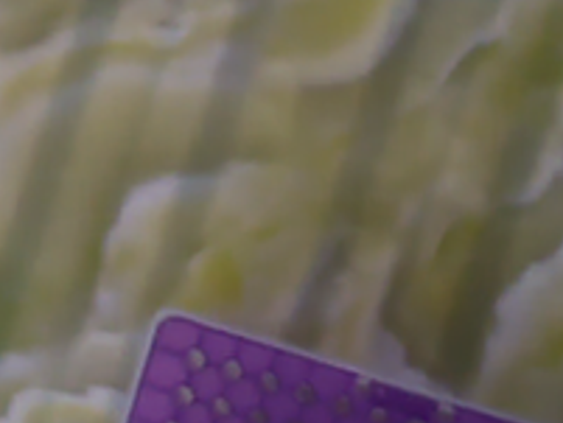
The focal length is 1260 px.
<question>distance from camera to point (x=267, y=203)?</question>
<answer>It's roughly 33.8 centimetres from the lens.</answer>
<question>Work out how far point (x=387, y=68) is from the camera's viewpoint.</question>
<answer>It's 33.8 centimetres away.</answer>
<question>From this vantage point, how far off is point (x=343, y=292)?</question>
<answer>The camera is 33.6 centimetres from point (x=343, y=292).</answer>
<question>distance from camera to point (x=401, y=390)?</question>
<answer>The camera is 29.2 centimetres from point (x=401, y=390).</answer>
